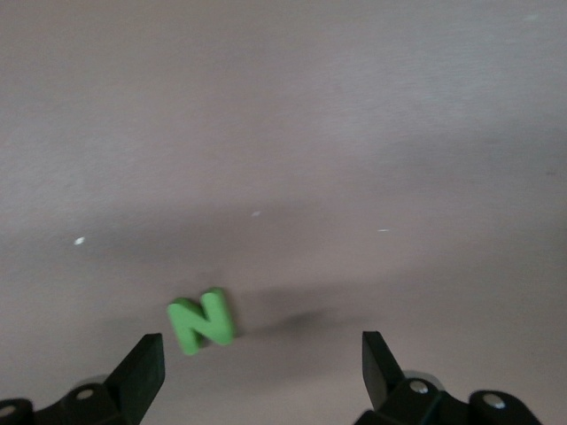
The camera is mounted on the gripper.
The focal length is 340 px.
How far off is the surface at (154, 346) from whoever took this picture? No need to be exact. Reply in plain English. In this image, the depth of the surface at (154, 346) is roughly 14 centimeters.
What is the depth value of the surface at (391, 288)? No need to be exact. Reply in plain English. Along the camera's viewing axis, the surface at (391, 288) is 19 centimeters out.
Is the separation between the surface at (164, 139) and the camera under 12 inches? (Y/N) Y
